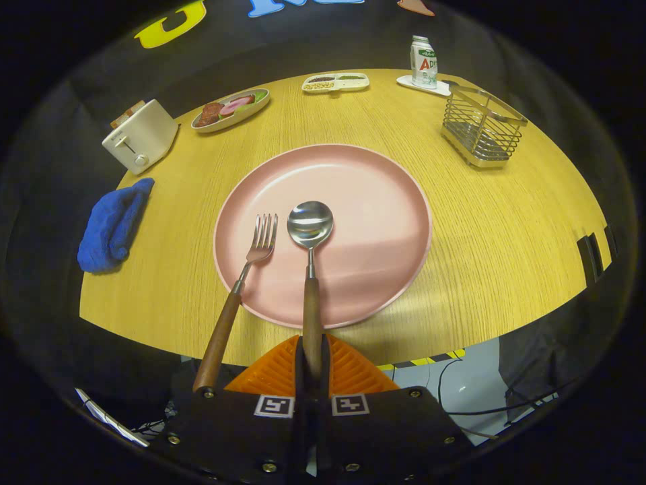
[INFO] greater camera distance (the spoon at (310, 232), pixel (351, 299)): The spoon at (310, 232)
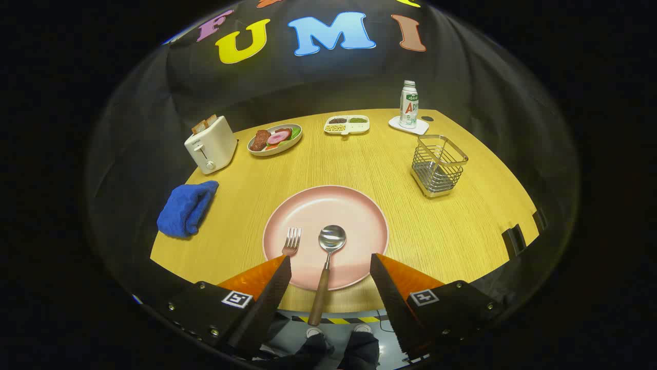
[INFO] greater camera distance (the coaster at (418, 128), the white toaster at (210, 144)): The coaster
